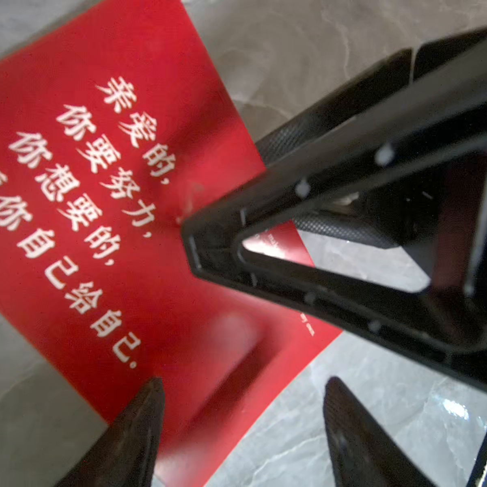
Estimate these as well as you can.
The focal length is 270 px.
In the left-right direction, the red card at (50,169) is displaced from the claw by 5.8 cm to the left.
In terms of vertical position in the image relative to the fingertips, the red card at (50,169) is further up.
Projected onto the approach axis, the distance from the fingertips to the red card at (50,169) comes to 2.1 cm.
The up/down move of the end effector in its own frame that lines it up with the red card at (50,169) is 6.9 cm up.
